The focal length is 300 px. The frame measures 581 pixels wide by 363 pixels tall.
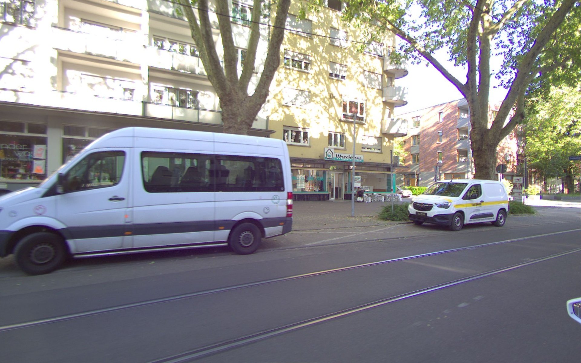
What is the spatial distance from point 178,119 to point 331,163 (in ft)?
49.7

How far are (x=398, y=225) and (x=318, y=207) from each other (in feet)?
19.4

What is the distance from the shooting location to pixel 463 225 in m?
11.2

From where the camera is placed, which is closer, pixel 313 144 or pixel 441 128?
pixel 313 144

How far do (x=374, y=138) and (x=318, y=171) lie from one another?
5818mm

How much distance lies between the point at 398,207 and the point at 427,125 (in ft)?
131

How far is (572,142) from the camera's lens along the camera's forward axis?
41.7 metres

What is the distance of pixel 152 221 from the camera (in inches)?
226

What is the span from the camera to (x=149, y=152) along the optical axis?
579cm

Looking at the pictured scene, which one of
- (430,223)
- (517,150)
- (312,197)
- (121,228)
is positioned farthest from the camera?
(517,150)

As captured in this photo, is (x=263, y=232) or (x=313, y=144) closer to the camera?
(x=263, y=232)

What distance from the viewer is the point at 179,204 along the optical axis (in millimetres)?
5936

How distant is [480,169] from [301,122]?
12.3m

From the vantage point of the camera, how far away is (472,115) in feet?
50.4

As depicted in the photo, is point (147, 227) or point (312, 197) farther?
point (312, 197)

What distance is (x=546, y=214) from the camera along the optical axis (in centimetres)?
1562

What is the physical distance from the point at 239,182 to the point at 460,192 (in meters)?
8.35

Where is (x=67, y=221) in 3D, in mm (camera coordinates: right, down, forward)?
(-3917, 638, 5172)

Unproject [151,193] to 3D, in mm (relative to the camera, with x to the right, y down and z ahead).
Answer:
(-2715, 182, 5727)

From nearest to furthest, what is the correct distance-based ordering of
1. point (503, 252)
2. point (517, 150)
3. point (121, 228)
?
point (121, 228)
point (503, 252)
point (517, 150)

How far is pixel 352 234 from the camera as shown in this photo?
888 cm

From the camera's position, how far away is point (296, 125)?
22634mm

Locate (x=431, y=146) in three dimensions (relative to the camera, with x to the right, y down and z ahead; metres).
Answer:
(22.04, -5.62, 47.35)
